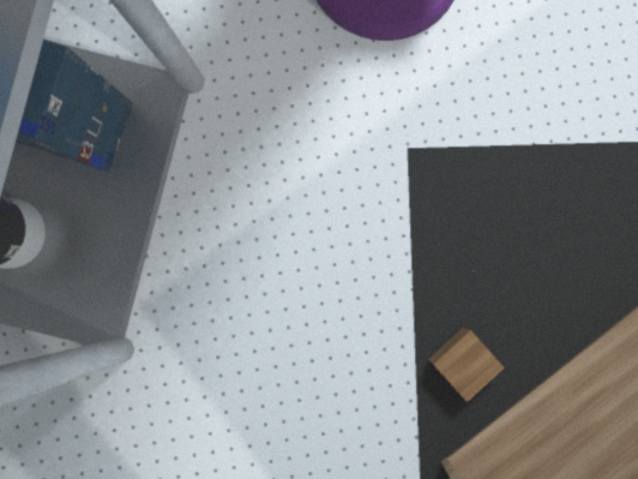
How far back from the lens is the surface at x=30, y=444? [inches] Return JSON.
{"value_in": 26.8}
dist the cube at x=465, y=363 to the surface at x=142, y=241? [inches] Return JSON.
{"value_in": 11.4}
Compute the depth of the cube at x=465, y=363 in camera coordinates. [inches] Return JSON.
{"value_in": 24.9}
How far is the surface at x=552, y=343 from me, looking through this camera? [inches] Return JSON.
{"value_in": 26.4}
